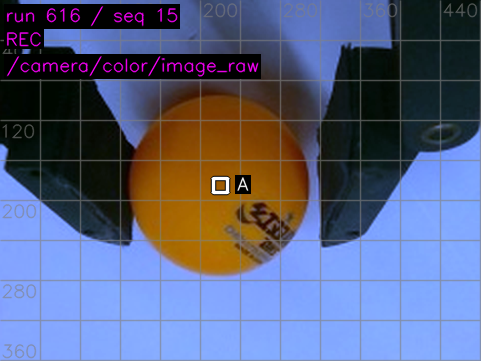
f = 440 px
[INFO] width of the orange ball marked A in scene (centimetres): 3.2
